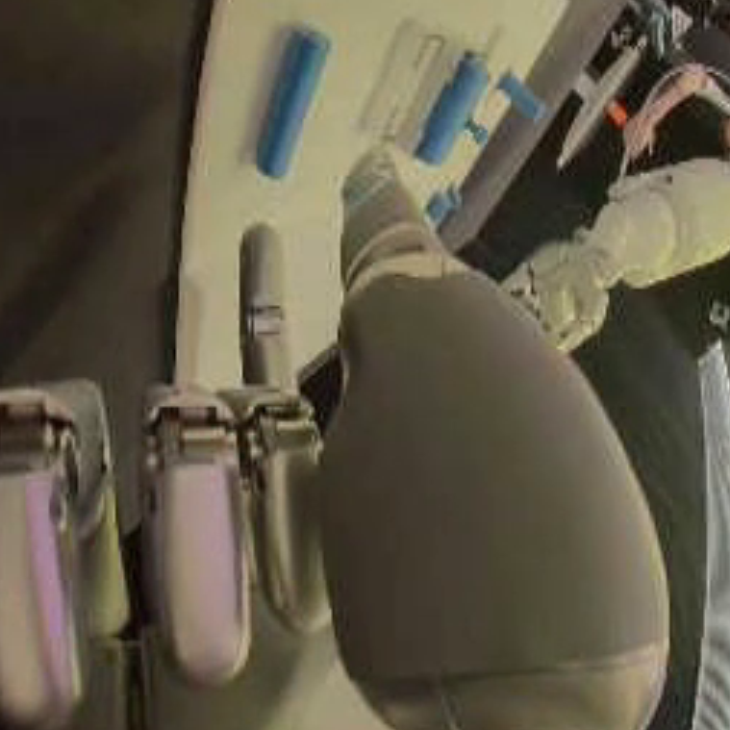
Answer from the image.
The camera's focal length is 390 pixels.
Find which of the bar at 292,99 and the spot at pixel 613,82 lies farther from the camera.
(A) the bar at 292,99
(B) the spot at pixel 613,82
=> B
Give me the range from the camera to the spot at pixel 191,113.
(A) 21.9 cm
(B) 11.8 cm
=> B
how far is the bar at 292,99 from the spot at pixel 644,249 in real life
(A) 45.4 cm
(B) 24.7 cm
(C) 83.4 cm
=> A
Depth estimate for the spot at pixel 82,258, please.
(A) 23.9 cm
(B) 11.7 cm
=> B
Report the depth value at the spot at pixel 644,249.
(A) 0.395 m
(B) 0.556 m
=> A
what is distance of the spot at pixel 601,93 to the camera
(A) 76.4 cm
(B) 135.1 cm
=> B
